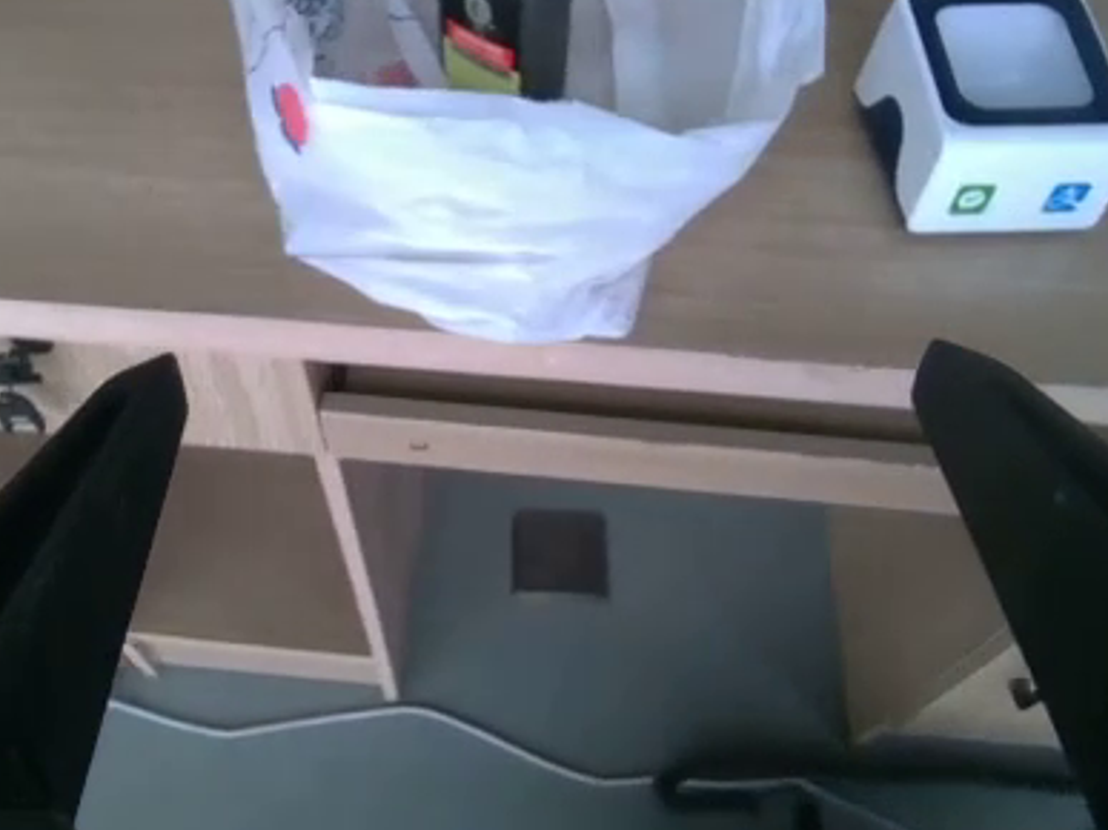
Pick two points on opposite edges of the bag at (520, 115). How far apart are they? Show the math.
True span ≈ 22.7 cm
Endpoints: (250, 115), (788, 115)
Span in the image = 788 - 250 = 538 px
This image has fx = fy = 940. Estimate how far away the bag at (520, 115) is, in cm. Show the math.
Depth = focal length × true span / span in the image = 940 × 22.7 / 538 = 39.7 cm
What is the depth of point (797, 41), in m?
0.44
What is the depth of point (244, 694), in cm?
104.6
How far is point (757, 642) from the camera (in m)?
1.07
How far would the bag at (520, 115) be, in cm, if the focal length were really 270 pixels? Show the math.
Depth = focal length × true span / span in the image = 270 × 22.7 / 538 = 11.4 cm
